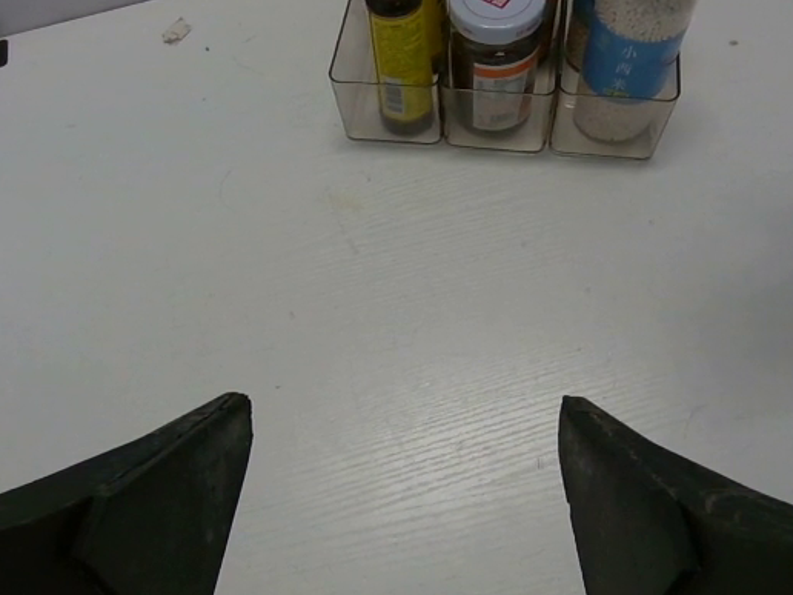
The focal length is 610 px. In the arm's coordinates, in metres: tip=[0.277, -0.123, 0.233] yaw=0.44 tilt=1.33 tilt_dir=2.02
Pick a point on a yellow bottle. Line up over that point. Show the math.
Yellow bottle: pixel (400, 51)
Spot straight below the gripper: (433, 534)
Gap right in the picture ≈ -0.017 m
Gap up in the picture ≈ 0.297 m
Picture right, in the arm's axes = (cos(yaw), sin(yaw)) = (cos(0.44), sin(0.44)) = (0.905, 0.426)
Picture up, in the arm's axes = (-sin(yaw), cos(yaw)) = (-0.426, 0.905)
Move = gap right × picture right + gap up × picture up = -0.017 × (0.905, 0.426) + 0.297 × (-0.426, 0.905) = (-0.142, 0.262) m
Goal = tip + move = (0.277, -0.123) + (-0.142, 0.262) = (0.135, 0.139) m
Length of the move = √((-0.142)² + 0.262²) = 0.298 m
Already lined up (within 0.02 m)? 0.298 ≥ 0.02, so no
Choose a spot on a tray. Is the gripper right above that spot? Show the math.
Tray: pixel (380, 132)
Spot straight below the gripper: (433, 534)
Gap right in the picture ≈ -0.038 m
Gap up in the picture ≈ 0.293 m
Picture right, in the arm's axes = (cos(yaw), sin(yaw)) = (cos(0.44), sin(0.44)) = (0.905, 0.426)
Picture up, in the arm's axes = (-sin(yaw), cos(yaw)) = (-0.426, 0.905)
Move = gap right × picture right + gap up × picture up = -0.038 × (0.905, 0.426) + 0.293 × (-0.426, 0.905) = (-0.159, 0.249) m
Goal = tip + move = (0.277, -0.123) + (-0.159, 0.249) = (0.118, 0.126) m
Length of the move = √((-0.159)² + 0.249²) = 0.295 m
Lined up (within 0.02 m)? 0.295 ≥ 0.02, so no
